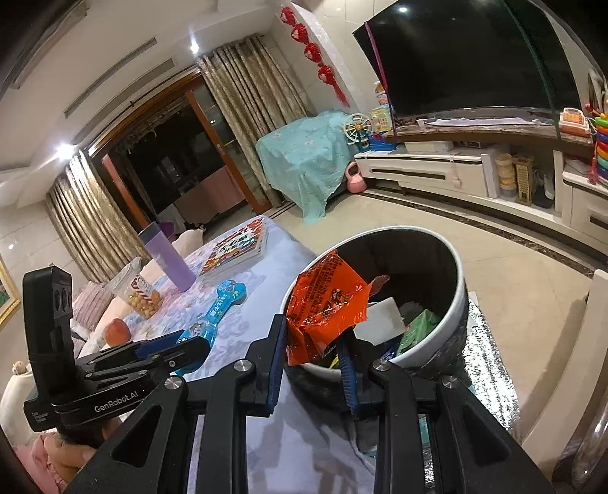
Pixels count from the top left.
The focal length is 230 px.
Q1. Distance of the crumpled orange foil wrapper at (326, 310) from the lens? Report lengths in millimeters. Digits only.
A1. 113

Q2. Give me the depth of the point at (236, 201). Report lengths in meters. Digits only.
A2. 3.722

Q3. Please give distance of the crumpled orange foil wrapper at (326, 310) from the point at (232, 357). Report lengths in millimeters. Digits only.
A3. 202

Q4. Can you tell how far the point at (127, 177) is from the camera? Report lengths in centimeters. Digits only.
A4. 259.2

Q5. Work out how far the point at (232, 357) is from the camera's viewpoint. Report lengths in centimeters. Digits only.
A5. 26.0

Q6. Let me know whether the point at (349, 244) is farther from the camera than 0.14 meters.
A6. yep

